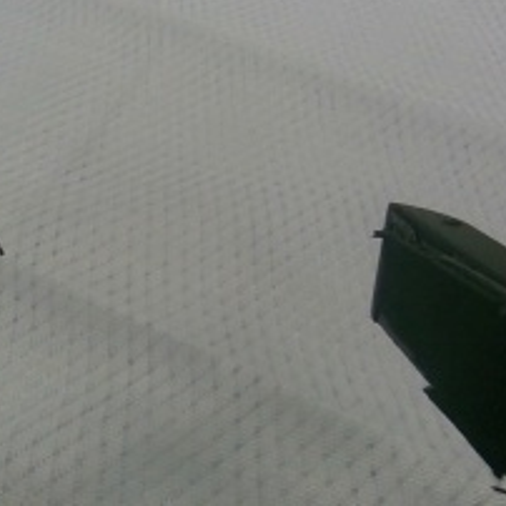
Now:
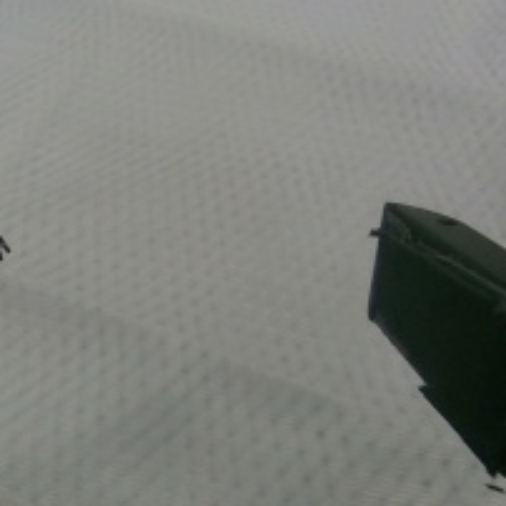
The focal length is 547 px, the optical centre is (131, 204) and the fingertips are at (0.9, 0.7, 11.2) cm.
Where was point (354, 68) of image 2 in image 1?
[405, 108]
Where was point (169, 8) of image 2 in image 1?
[221, 30]
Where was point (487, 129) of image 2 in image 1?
out of view
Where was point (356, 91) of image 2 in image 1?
[407, 130]
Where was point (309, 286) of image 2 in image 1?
[337, 312]
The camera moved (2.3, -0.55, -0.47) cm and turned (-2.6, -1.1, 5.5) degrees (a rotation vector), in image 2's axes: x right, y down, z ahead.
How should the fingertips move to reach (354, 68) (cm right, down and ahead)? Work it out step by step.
Match in image 1: (405, 108)
Lens distortion: small
Corrected for the turn = (405, 108) rotated by (2.6, 1.1, -5.5) degrees = (409, 54)
Shift in x = 409 - 354 = 55 px
Pixels from centre = 409 - 131 = 278 px
Depth = (focal length * move right - pixels from centre * move ahead) / shift = (547 * 2.3 - 278 * (-0.47)) / 55 = (1258.1 - (-130.66)) / 55 = 1388.76 / 55 = 25.3 cm
Right of the camera = (x - centre x) * depth / focal length = (354 - 131) * 25.3 / 547 = 10.3 cm
Down from the camera = (y - centre y) * depth / focal length = (68 - 204) * 25.3 / 547 = -6.3 cm
From the fingertips = (right, down, depth) - fingertips = (10.3, -6.3, 25.3) - (0.9, 0.7, 11.2) = (9.4, -7.0, 14.1) cm
Between the fingers? no
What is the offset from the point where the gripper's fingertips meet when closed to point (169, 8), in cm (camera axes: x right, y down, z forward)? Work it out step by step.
Match in image 1: (221, 30)
Lens distortion: small
Corrected for the turn = (221, 30) rotated by (2.6, 1.1, -5.5) degrees = (215, -7)
Shift in x = 215 - 169 = 46 px
Pixels from centre = 215 - 131 = 84 px
Depth = (focal length * move right - pixels from centre * move ahead) / shift = (547 * 2.3 - 84 * (-0.47)) / 46 = (1258.1 - (-39.48)) / 46 = 1297.58 / 46 = 28.2 cm
Right of the camera = (x - centre x) * depth / focal length = (169 - 131) * 28.2 / 547 = 2.0 cm
Down from the camera = (y - centre y) * depth / focal length = (8 - 204) * 28.2 / 547 = -10.1 cm
From the fingertips = (right, down, depth) - fingertips = (2.0, -10.1, 28.2) - (0.9, 0.7, 11.2) = (1.1, -10.8, 17.0) cm
Between the fingers? no
